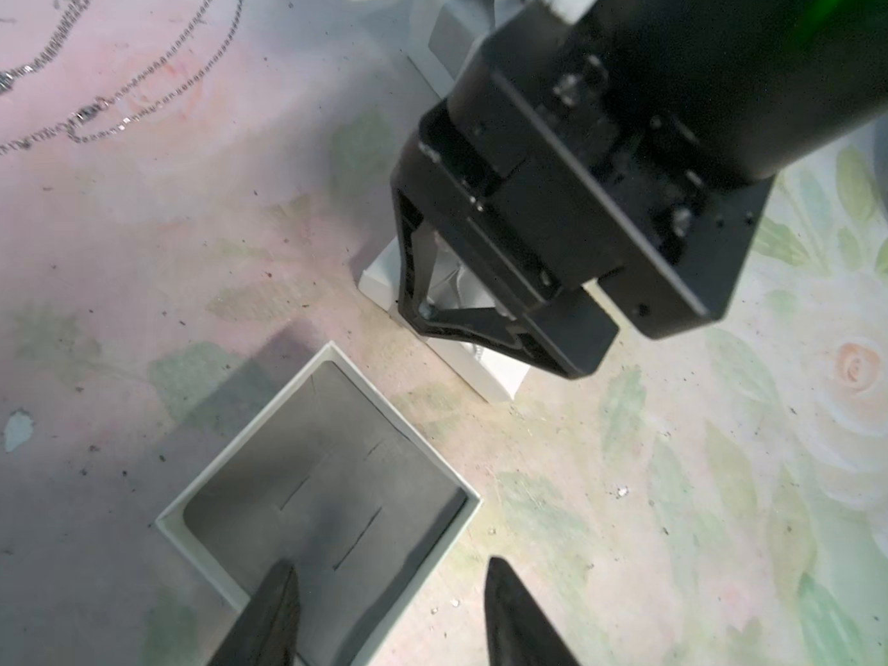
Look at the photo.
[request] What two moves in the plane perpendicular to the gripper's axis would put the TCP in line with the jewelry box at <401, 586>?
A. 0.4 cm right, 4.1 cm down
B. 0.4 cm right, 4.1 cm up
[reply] A.
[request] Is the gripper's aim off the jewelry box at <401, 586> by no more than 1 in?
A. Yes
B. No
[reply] B.
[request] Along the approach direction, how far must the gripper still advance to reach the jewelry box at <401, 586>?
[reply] 2.3 cm.
